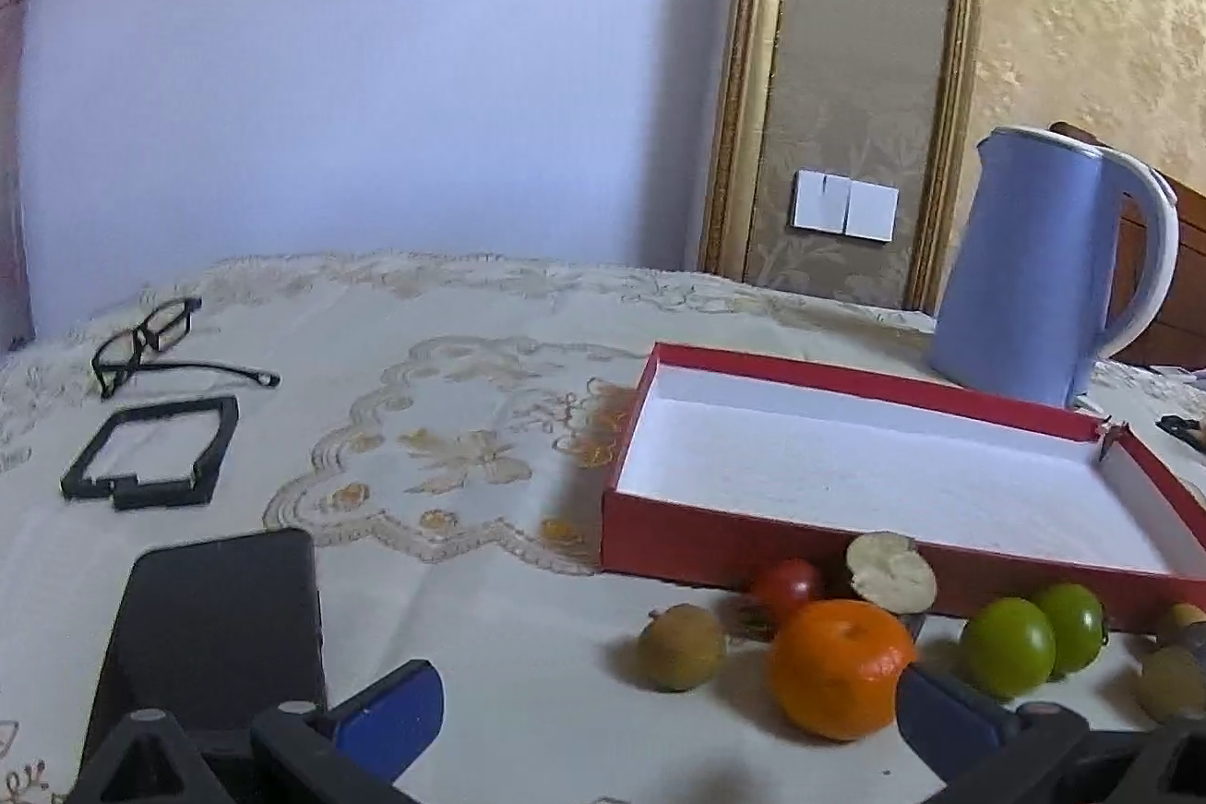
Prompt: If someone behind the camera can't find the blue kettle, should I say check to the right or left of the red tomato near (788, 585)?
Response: Right

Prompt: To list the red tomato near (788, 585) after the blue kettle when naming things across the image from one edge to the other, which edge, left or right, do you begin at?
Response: Right

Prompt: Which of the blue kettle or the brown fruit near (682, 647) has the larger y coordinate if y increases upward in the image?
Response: The blue kettle

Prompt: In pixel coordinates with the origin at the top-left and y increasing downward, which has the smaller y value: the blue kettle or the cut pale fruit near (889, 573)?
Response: The blue kettle

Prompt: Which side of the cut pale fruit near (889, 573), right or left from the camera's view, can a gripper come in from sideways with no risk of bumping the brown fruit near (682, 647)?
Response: Right

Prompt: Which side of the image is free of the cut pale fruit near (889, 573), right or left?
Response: Left

